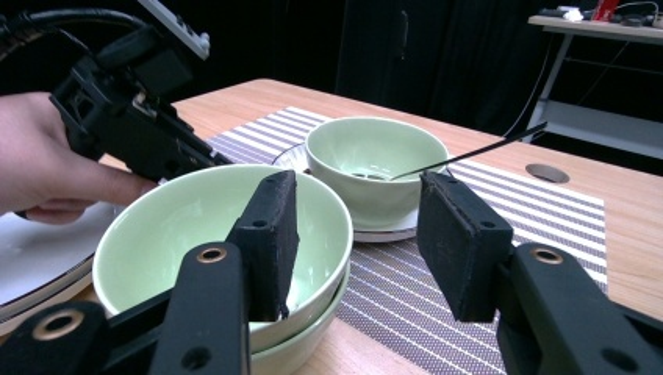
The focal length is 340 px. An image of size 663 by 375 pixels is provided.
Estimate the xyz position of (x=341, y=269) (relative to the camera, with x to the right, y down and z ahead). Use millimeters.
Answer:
(5, 36, 151)

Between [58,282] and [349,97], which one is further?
[349,97]

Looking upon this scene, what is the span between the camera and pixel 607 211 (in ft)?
1.172

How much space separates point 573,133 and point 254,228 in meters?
1.944

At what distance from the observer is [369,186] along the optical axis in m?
0.247

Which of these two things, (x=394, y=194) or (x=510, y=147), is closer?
(x=394, y=194)

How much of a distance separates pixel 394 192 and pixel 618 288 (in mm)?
196

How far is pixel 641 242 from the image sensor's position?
315 mm

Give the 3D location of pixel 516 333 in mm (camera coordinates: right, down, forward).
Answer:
(38, 29, 68)

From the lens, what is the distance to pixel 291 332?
0.142 metres

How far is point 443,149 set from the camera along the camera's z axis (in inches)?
11.55

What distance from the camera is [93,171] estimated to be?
0.201 metres

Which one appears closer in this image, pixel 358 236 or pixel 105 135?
pixel 105 135

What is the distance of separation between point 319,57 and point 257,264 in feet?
5.033

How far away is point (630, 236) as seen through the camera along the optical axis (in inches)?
12.72

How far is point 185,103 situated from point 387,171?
39.1 centimetres

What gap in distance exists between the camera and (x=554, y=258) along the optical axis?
69mm

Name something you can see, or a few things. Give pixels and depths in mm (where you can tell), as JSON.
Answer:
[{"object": "grey plate", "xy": [30, 258], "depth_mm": 243}, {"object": "black spoon", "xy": [469, 155]}]
